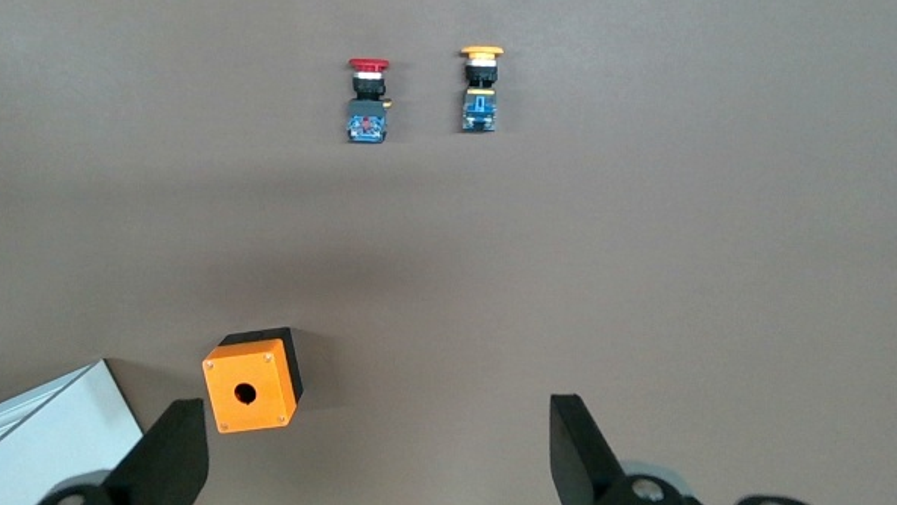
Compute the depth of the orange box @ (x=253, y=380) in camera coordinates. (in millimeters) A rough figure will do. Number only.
557
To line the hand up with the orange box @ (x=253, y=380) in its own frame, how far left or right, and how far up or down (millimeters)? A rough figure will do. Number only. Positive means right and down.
(-142, 163)
